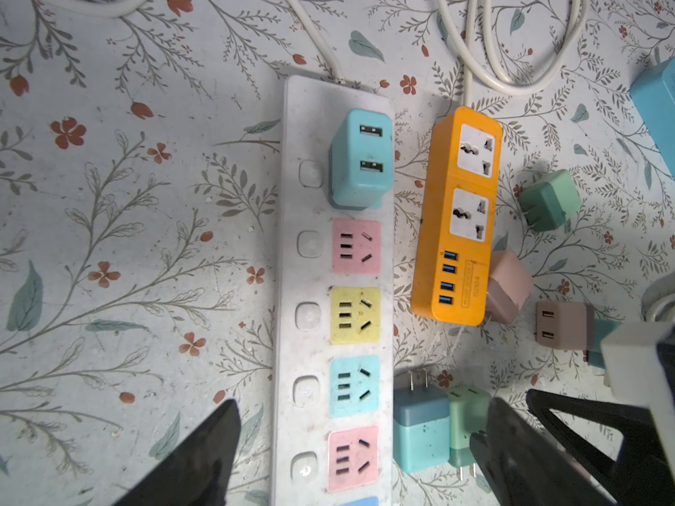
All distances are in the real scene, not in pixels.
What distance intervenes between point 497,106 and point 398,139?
11.8 centimetres

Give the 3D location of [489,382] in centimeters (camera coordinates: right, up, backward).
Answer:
(13.8, -10.9, -24.6)

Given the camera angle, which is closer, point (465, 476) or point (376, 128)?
point (376, 128)

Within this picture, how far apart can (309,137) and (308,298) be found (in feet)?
0.32

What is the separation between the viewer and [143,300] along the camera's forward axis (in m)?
0.18

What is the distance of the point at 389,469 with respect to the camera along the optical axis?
185 millimetres

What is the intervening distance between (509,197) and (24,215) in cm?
35.3

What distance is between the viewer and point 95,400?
175 mm

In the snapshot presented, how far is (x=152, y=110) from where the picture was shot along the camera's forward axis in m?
0.19

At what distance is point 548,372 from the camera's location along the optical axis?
0.866 ft

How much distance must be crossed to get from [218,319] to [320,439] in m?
0.10

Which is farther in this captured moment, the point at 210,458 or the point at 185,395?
the point at 185,395

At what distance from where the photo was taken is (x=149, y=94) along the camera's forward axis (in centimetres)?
19.1

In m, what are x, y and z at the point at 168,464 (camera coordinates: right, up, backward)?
(-0.040, -0.047, -0.071)

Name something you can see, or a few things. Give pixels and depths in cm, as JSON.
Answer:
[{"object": "green plug", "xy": [549, 199], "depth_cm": 24.2}, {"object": "white power strip", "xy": [307, 281], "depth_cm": 17.9}]

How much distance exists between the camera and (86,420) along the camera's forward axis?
6.84 inches

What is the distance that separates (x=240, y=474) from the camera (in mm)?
192

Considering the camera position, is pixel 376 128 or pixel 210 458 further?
pixel 376 128
